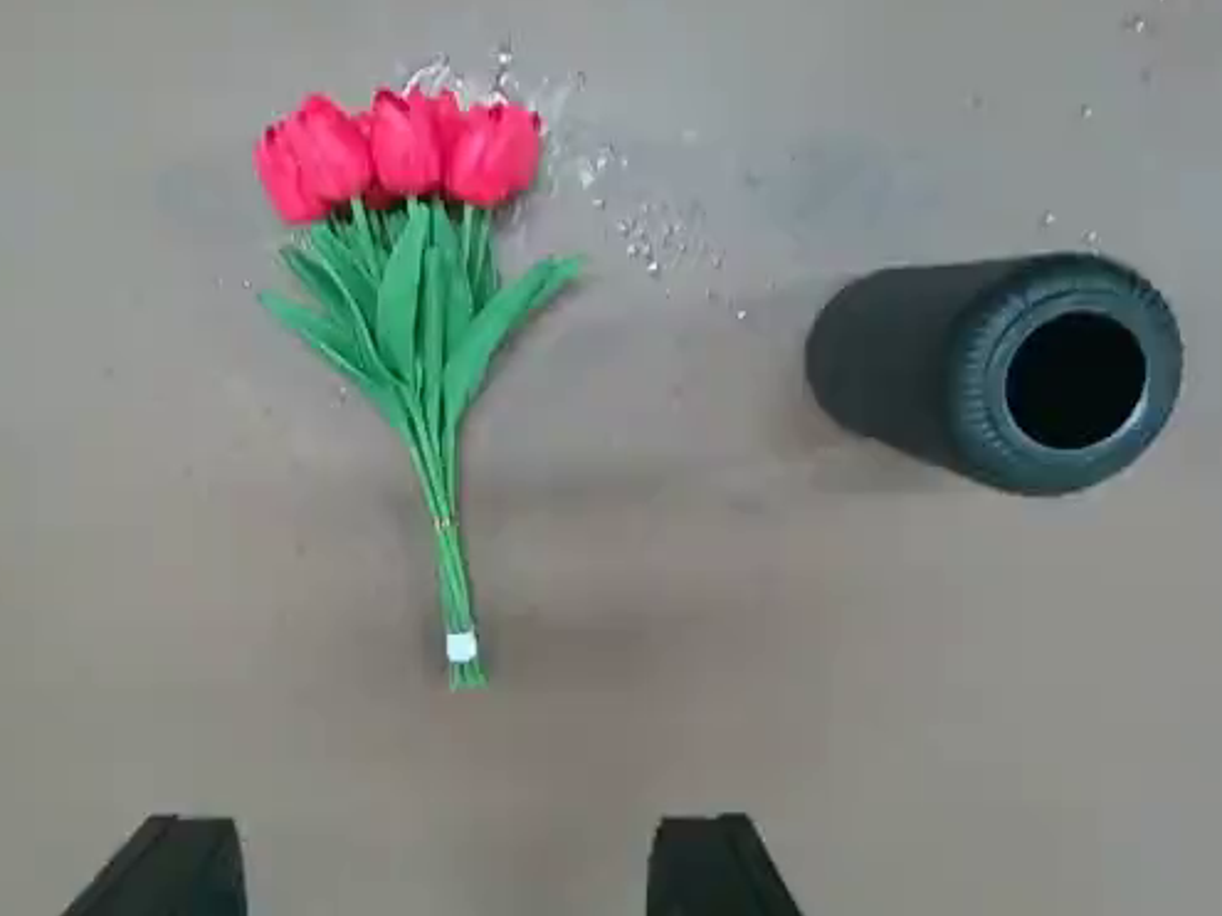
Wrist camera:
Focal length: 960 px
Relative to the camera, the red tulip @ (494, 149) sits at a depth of 19.1 in.
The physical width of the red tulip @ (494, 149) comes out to 1.8 in.
